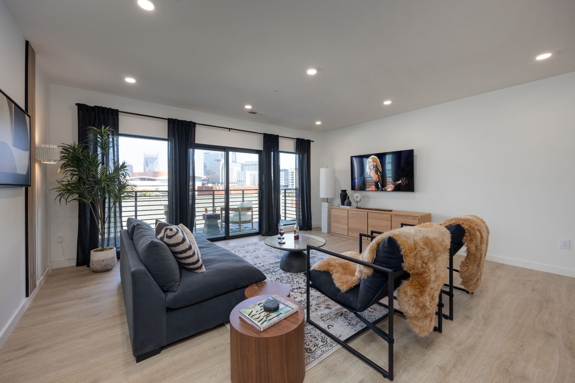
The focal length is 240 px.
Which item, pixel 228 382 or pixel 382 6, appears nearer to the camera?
pixel 228 382

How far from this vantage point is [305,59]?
2742mm

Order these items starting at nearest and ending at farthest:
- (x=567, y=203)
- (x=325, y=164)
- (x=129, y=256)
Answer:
(x=129, y=256), (x=567, y=203), (x=325, y=164)

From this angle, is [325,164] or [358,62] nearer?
[358,62]

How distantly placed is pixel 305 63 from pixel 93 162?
3.02 meters

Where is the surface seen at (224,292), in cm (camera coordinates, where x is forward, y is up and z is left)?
(198, -83, 52)

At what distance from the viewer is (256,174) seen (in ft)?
18.2

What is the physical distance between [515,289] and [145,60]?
4.96 metres

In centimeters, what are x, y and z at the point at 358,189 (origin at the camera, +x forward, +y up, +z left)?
(552, 4, -163)

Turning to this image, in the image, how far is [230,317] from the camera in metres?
1.42

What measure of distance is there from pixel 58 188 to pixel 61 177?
46 centimetres

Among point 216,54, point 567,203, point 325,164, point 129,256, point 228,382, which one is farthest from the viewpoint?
point 325,164

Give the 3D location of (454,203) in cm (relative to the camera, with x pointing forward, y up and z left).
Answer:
(415, -20, -288)

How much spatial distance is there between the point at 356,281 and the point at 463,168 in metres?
3.49

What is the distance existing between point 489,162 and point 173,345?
4.74 m

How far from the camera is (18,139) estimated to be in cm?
207

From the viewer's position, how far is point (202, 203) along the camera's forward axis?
15.8 ft

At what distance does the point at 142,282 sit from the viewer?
1.61 meters

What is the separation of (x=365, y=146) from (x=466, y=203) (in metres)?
2.25

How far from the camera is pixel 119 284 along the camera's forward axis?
293cm

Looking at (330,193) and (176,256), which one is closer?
(176,256)

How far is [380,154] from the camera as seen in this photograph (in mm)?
5098

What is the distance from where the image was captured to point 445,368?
1.58 metres
